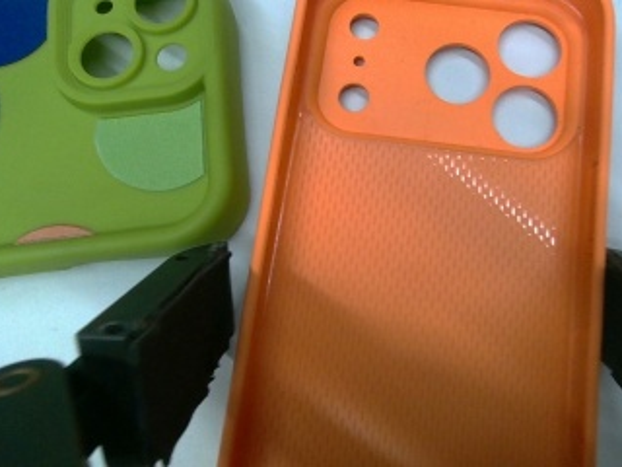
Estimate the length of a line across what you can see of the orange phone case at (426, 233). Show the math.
Actual size ≈ 6.8 cm
Opposite edges: (258, 227), (602, 241)
Size in the image = √((602 - 258)² + (241 - 227)²) = 344 px
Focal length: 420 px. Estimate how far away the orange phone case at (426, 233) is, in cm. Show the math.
Depth = focal length · actual size / size in the image = 420 · 6.8 / 344 = 8.3 cm
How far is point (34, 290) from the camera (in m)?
0.10
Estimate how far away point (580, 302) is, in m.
0.09
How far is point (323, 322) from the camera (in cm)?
8.7
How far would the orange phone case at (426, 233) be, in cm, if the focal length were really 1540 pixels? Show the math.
Depth = focal length · actual size / size in the image = 1540 · 6.8 / 344 = 30.4 cm
